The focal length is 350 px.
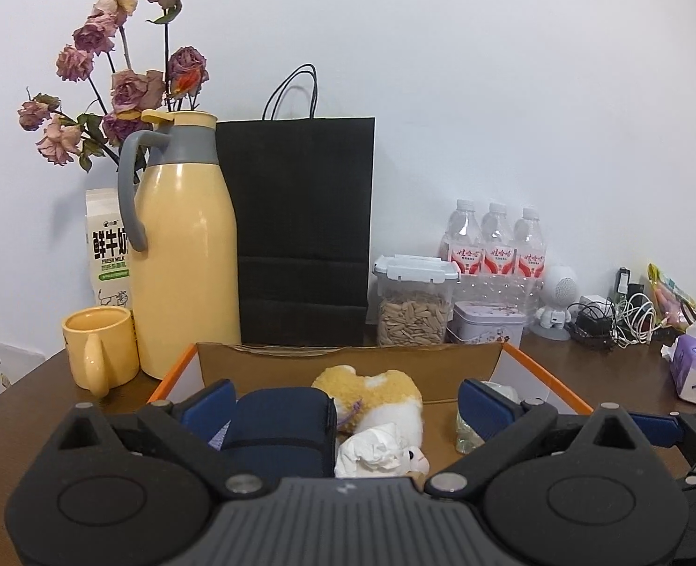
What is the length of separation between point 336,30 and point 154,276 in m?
0.505

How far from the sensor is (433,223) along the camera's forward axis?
0.582m

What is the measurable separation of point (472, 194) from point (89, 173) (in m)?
0.753

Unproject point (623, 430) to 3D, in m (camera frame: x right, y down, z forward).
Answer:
(0.075, 0.039, 0.066)

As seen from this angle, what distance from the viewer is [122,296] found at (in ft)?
1.436

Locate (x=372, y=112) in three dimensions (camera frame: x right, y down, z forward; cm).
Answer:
(4.0, -28.7, 54.0)

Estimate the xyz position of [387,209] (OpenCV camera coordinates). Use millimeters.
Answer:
(66, -124, 578)

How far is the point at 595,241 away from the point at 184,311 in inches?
28.93

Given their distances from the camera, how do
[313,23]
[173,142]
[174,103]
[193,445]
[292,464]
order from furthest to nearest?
[313,23], [174,103], [173,142], [292,464], [193,445]

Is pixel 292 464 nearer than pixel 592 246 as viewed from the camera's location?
Yes

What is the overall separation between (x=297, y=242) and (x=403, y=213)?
20.1cm

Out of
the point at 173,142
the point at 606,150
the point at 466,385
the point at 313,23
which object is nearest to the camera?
the point at 466,385

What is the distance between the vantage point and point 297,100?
534mm

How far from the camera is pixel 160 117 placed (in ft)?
1.000

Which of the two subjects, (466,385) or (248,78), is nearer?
(466,385)

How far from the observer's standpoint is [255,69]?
519 mm

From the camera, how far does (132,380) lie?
0.354m

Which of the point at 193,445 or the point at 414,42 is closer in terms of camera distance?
the point at 193,445

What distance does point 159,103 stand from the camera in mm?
382

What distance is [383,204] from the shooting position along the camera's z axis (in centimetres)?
57.6

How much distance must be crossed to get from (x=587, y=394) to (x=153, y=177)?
588 millimetres

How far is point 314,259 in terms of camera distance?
482mm

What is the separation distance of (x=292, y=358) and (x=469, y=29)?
635 millimetres
